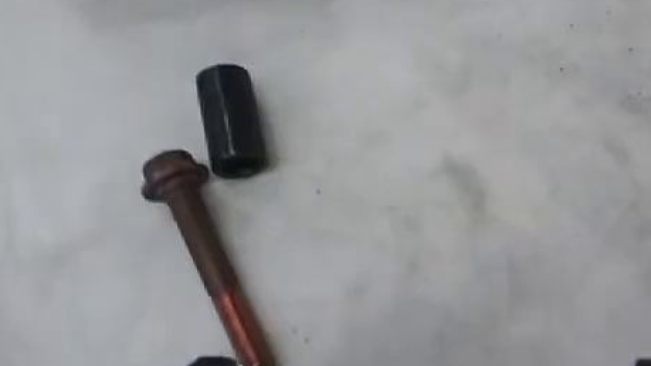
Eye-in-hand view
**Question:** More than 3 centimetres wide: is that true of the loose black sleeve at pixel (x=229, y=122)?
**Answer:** no

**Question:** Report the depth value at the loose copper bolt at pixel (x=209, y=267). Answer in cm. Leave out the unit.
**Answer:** 20.5

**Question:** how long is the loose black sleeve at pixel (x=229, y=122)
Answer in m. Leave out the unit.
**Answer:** 0.036

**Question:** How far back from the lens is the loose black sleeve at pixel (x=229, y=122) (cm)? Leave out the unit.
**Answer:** 21.6

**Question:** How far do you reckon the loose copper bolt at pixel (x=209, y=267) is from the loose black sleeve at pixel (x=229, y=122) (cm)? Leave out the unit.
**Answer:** 4.5

